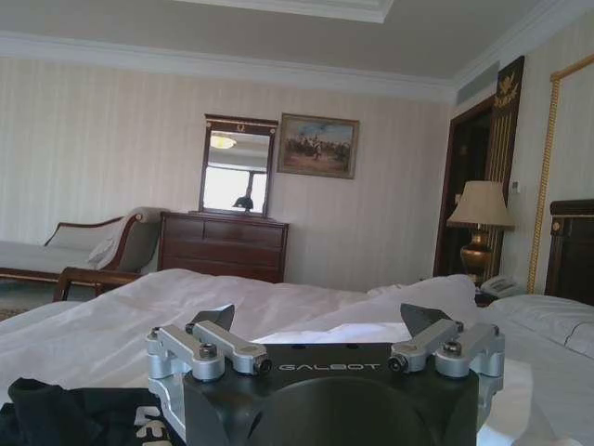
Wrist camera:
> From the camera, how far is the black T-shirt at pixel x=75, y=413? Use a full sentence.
Looking through the camera, the black T-shirt at pixel x=75, y=413 is about 0.48 meters away.
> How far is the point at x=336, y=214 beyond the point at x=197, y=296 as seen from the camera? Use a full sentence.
Measured from the camera, the point at x=336, y=214 sits behind the point at x=197, y=296 by 2.33 meters.
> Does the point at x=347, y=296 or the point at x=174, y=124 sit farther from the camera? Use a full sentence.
Between the point at x=347, y=296 and the point at x=174, y=124, the more distant from the lens is the point at x=174, y=124.
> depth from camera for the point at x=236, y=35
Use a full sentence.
From the lens, the point at x=236, y=35 is about 3.12 meters away.
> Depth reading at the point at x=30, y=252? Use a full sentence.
Looking through the camera, the point at x=30, y=252 is about 3.17 meters away.
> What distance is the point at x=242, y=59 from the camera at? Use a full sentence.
In this image, the depth of the point at x=242, y=59 is roughly 3.57 meters.
